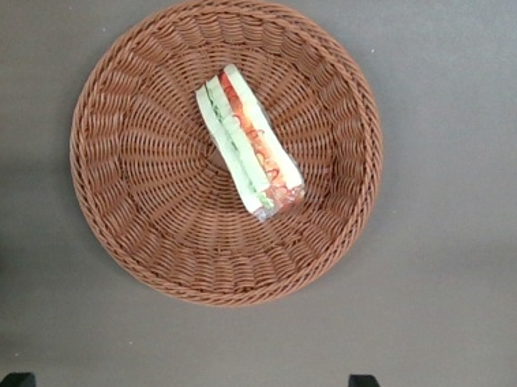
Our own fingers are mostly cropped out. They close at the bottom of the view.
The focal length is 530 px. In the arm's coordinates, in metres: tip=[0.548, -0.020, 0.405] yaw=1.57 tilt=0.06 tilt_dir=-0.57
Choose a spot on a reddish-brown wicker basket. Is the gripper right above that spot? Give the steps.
Reddish-brown wicker basket: at (157, 198)
Spot straight below the gripper: (233, 183)
Offset right in the image ~ -0.079 m
Offset up in the image ~ -0.016 m
Image right, in the arm's axes = (cos(yaw), sin(yaw)) = (cos(1.57), sin(1.57)) = (0.001, 1.000)
Image up, in the arm's axes = (-sin(yaw), cos(yaw)) = (-1.000, 0.001)
Move = offset right * image right + offset up * image up = -0.079 * (0.001, 1.000) + (-0.016) * (-1.000, 0.001) = (0.016, -0.079) m
Target = tip + move = (0.548, -0.020) + (0.016, -0.079) = (0.564, -0.099) m
Distance to move = sqrt(0.016**2 + (-0.079)**2) = 0.081 m
Lined up (within 0.02 m)? 0.081 >= 0.02, so no
